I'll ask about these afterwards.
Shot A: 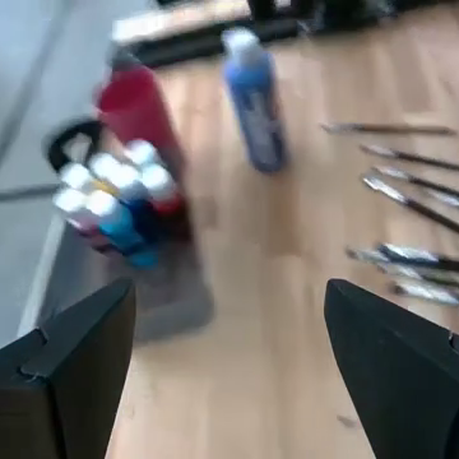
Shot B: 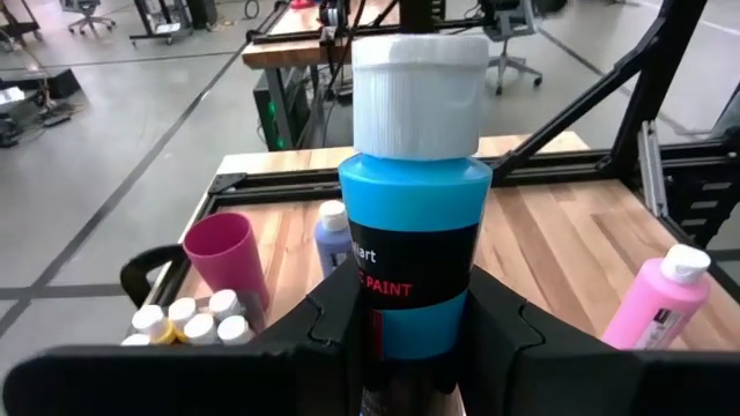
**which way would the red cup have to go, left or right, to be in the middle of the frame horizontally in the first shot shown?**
Right

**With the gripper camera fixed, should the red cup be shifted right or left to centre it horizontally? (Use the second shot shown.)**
Right

